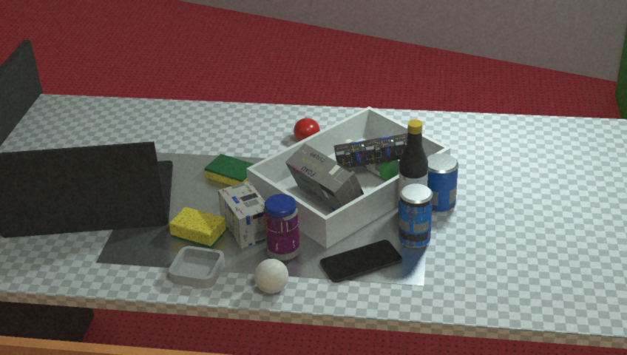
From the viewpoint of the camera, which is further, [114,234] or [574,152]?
[574,152]

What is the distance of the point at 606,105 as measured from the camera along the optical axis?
3.94 m

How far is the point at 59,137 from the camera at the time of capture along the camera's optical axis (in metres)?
2.30

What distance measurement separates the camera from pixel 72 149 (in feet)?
5.99

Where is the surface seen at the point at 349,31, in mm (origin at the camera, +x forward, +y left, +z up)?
(4615, -181, 735)

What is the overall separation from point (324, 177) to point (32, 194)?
60.5 centimetres

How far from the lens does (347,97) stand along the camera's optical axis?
407.2 centimetres

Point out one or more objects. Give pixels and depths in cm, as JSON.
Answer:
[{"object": "tray", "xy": [197, 267], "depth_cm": 186.1}]

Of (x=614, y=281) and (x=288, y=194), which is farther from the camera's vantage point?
(x=288, y=194)

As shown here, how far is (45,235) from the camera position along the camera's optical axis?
197.0 centimetres

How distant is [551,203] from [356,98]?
2127 mm

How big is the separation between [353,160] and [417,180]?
201 millimetres

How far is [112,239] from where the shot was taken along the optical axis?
1949mm

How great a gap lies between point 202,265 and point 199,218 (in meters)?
0.12

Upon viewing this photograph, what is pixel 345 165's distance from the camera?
205.4 centimetres

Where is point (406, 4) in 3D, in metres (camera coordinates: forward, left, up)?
(4.385, -0.444, 0.830)

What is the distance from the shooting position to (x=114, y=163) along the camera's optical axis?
1858 millimetres
